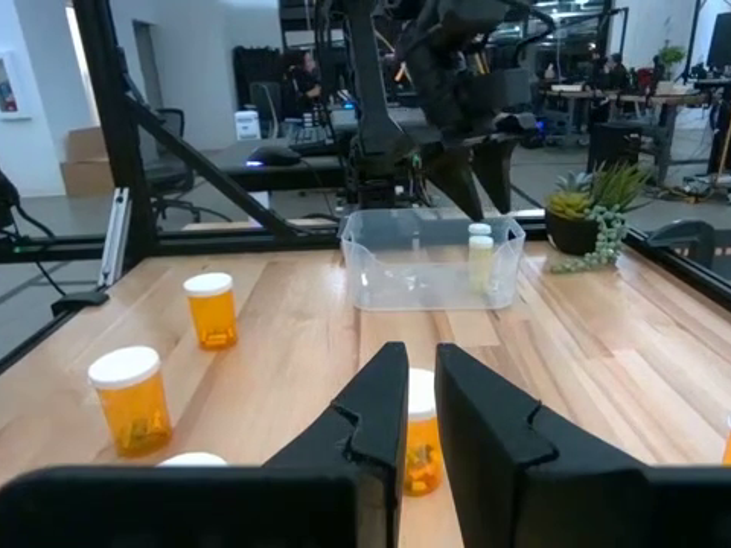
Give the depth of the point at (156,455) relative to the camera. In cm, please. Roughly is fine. 35cm.
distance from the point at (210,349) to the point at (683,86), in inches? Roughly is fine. The distance is about 171in.
